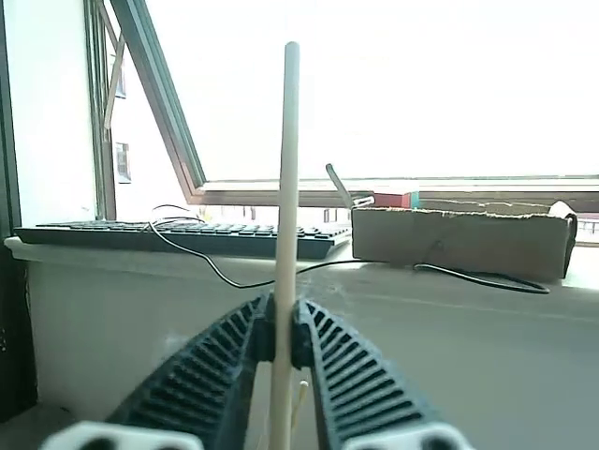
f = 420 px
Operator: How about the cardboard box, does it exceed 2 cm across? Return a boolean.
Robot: true
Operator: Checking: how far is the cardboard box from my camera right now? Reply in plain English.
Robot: Looking through the camera, the cardboard box is about 36.3 cm away.
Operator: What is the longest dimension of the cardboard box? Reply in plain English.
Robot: The maximum extent of the cardboard box is roughly 18.2 cm.
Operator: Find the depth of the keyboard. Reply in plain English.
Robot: Looking through the camera, the keyboard is about 48.4 cm away.
